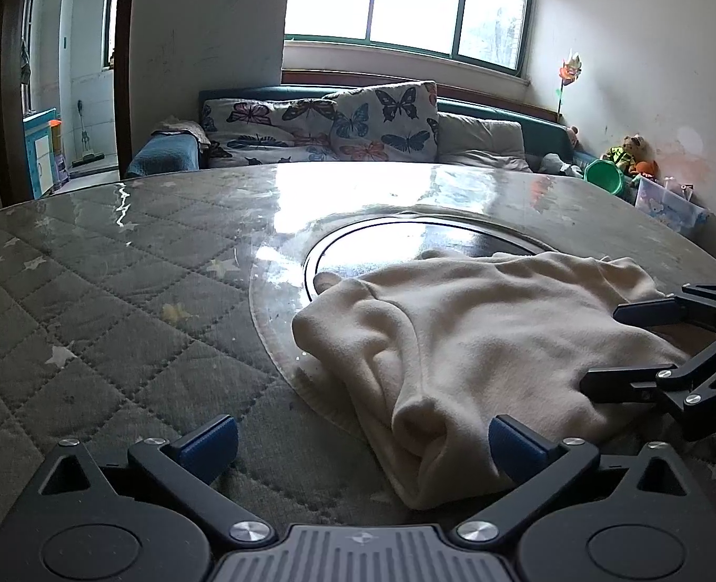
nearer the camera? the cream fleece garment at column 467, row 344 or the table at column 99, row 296 The cream fleece garment.
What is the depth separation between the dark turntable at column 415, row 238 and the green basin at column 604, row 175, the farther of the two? 158.1 cm.
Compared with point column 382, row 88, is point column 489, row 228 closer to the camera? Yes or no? Yes.
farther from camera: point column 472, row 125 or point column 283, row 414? Point column 472, row 125.
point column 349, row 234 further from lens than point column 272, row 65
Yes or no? No.
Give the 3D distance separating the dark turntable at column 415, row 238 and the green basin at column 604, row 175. 222.4 cm.
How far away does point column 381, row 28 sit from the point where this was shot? 238.2 cm.
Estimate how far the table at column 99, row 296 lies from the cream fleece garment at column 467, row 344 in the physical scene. 24.1 cm.
